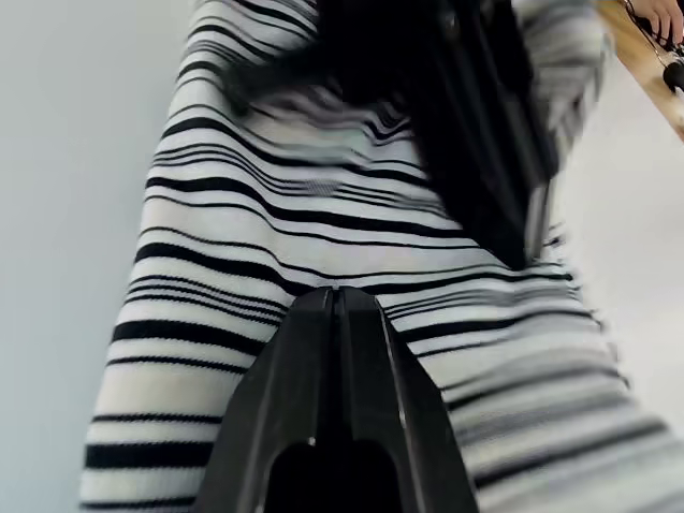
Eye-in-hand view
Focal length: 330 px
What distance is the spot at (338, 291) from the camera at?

8.8 cm

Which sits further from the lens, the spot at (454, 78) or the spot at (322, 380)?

the spot at (454, 78)

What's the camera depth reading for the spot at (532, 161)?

10.1 cm

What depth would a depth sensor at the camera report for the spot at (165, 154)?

10.1 cm

